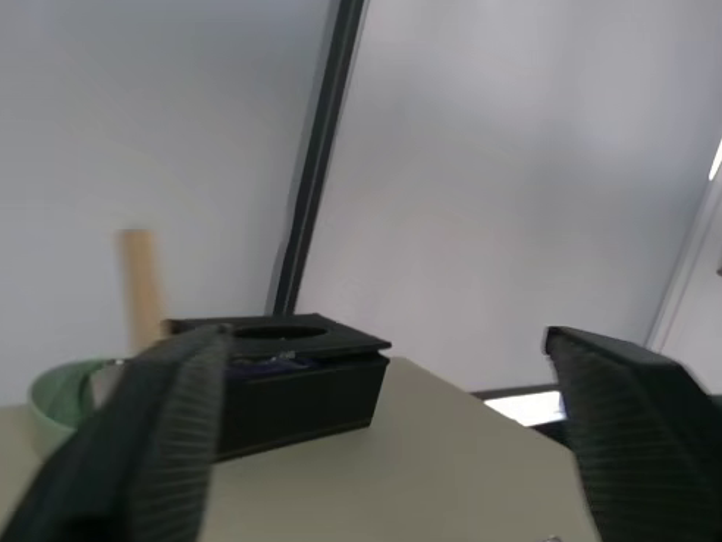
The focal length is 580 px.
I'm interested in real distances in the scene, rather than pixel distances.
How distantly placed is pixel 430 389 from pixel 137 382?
2.373 feet

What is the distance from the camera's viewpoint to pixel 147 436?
65 millimetres

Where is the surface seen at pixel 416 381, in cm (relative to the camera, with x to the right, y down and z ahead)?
(7.4, 15.0, 78.5)

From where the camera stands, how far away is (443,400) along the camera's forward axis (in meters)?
0.747

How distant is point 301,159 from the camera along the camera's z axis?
91.5cm

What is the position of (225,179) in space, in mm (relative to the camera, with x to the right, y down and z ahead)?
(-198, -132, 848)

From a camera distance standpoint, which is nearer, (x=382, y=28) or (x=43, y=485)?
(x=43, y=485)

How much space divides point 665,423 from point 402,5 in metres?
0.974

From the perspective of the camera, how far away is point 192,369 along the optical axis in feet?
0.263

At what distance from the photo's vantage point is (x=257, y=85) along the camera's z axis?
833mm

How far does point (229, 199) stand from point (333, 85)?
0.233m

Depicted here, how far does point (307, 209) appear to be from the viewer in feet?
3.046

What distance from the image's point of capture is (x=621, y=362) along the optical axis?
0.080 metres

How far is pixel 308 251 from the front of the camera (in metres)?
0.995

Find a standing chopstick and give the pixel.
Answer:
(141,291)

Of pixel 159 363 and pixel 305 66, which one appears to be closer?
pixel 159 363

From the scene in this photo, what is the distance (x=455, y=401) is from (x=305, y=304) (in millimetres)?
364
